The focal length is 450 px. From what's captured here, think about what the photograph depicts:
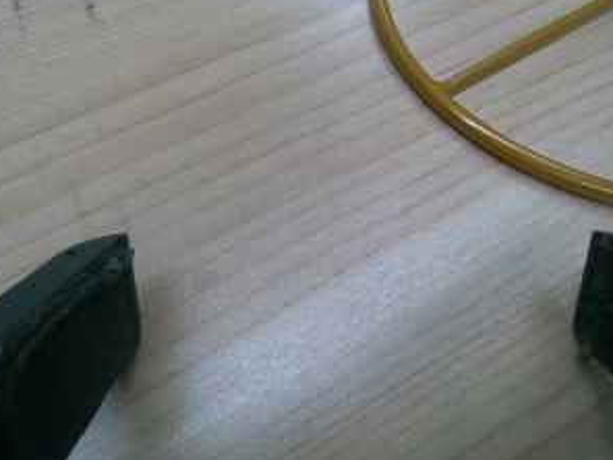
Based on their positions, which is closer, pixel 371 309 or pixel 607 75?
pixel 371 309

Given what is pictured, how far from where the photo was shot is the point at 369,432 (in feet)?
0.34

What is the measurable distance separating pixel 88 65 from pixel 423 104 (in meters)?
0.11

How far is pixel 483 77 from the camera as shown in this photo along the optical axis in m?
0.15

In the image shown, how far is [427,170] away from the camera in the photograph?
0.13 metres

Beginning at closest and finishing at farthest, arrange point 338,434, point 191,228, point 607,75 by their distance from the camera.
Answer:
point 338,434 → point 191,228 → point 607,75

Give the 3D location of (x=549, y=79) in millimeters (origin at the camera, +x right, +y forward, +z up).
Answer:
(80, 145, 49)

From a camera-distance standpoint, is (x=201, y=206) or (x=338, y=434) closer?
(x=338, y=434)

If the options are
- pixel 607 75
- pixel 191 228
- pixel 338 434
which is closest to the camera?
pixel 338 434

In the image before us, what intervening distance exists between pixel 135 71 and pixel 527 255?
0.13 meters

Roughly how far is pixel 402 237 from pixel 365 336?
0.03 metres

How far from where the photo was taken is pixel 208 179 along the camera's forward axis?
132 mm

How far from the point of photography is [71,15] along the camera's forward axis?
0.16 meters

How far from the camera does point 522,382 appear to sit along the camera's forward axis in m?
0.11

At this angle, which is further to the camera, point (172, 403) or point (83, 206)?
point (83, 206)

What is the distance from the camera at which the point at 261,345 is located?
112 millimetres

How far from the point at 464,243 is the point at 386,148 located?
0.04 metres

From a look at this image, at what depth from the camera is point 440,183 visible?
0.13 m

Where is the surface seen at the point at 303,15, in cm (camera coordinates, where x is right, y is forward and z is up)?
(-0.1, 15.9, 7.6)

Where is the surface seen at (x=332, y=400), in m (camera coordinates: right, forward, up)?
(0.006, 0.106, -0.040)

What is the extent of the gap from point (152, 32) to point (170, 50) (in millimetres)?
12

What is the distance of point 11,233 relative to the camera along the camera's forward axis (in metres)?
0.13

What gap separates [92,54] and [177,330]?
10.3 cm
